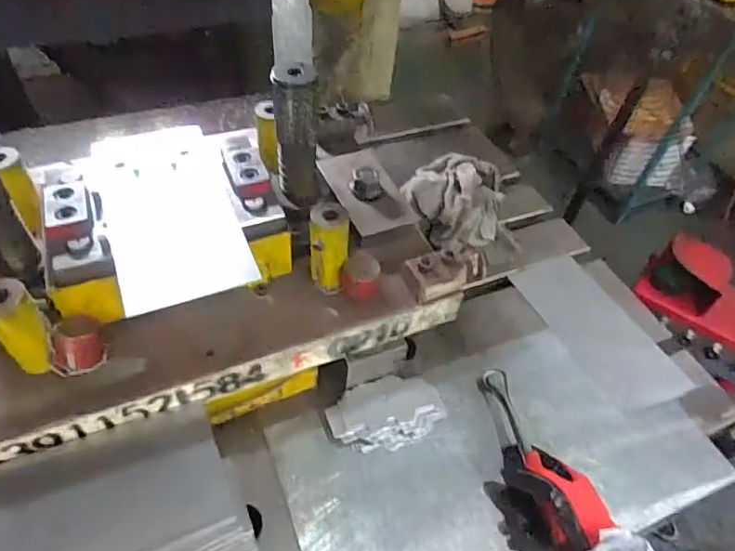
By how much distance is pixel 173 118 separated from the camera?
4.518 ft

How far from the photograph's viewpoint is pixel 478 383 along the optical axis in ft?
2.222

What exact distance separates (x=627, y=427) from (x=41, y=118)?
236.2 centimetres

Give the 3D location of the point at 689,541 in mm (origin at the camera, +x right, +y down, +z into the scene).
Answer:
(949, 782, 1566)

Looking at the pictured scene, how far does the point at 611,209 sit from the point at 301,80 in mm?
2275

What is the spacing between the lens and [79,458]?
0.496 meters

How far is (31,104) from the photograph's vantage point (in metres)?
2.076

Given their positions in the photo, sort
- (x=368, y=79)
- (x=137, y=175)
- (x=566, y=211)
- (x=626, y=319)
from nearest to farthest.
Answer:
(x=137, y=175) → (x=626, y=319) → (x=368, y=79) → (x=566, y=211)

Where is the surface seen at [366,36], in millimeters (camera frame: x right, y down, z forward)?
(-2, -449, 993)

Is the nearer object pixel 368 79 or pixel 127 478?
pixel 127 478

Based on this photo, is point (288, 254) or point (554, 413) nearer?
point (288, 254)

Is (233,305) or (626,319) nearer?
(233,305)

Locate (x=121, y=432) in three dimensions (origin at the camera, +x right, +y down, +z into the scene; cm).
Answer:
(-24.5, 15.6, 52.2)

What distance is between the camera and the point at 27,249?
53.6 cm

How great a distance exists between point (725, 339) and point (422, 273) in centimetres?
90.0

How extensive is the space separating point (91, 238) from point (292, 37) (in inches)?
28.97

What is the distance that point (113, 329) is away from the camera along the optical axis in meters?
0.528

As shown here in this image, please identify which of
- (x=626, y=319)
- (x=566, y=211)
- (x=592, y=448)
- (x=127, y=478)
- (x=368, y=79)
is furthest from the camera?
(x=566, y=211)

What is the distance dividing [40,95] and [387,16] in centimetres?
175.0

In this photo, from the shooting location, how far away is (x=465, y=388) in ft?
2.225

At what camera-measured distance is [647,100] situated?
2.107m

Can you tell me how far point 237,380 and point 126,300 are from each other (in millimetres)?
137

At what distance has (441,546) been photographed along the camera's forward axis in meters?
0.553
